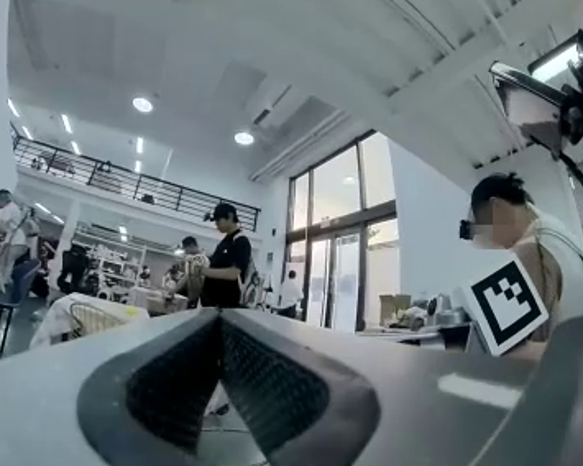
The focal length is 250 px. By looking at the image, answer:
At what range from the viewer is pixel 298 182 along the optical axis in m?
7.203

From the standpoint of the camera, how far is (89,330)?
43.62 inches

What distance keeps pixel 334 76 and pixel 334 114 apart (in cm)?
384.6

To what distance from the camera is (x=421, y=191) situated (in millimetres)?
3763

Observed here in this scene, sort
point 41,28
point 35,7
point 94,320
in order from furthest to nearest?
point 41,28 > point 35,7 > point 94,320

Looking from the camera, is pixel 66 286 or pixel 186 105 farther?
pixel 186 105

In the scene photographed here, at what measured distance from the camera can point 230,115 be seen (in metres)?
6.247

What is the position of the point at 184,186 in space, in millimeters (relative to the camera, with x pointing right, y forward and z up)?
(-3093, 6713, 1345)

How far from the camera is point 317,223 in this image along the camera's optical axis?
6058 millimetres

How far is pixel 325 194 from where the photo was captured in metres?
6.099

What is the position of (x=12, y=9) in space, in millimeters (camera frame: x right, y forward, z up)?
(-6089, 1797, 5153)

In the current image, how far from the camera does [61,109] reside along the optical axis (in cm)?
429.7

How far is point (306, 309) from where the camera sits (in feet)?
19.209

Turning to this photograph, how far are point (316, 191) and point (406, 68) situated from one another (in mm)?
4811

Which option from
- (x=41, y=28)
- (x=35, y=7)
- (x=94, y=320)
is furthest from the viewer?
(x=41, y=28)

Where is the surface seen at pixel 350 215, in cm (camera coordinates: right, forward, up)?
(121.3, 525.6, 33.5)

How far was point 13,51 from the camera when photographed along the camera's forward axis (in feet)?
8.885

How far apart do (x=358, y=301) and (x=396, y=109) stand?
11.742 ft

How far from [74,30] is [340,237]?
7.861m

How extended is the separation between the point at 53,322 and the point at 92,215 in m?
5.788

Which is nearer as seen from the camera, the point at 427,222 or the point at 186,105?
the point at 427,222

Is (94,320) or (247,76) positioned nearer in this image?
(94,320)

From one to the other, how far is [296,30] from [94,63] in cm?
634.3
